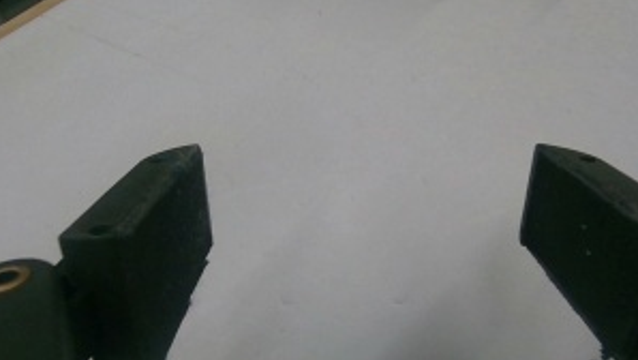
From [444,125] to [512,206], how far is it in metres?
0.048

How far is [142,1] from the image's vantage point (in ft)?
1.152

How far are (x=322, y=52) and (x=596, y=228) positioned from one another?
182 mm

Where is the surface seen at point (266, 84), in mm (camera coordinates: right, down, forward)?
(-25, -47, 235)

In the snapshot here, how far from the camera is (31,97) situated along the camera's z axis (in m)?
0.294

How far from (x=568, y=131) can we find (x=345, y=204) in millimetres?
84

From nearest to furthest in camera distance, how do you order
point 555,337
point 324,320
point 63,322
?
1. point 63,322
2. point 555,337
3. point 324,320

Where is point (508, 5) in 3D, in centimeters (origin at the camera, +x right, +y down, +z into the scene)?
(9.2, -8.5, 22.5)

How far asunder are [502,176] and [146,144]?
16.1 cm

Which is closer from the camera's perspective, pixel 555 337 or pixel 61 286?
pixel 61 286

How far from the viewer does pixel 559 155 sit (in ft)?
0.326

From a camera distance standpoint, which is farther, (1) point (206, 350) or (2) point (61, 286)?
(1) point (206, 350)

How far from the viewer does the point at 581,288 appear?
87 mm

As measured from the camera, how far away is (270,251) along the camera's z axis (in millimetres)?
164

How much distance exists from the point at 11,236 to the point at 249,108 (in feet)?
0.388

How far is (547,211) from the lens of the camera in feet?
0.326

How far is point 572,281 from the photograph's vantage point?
0.090 meters

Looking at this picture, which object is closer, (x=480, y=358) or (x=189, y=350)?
(x=480, y=358)

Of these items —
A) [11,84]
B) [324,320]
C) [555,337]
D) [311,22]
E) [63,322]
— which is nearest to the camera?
[63,322]

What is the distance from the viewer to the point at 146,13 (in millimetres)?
334

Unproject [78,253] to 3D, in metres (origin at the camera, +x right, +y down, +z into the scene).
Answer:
(-0.038, 0.012, 0.074)

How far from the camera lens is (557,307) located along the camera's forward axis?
0.123 meters

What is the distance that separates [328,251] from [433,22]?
13.9 cm
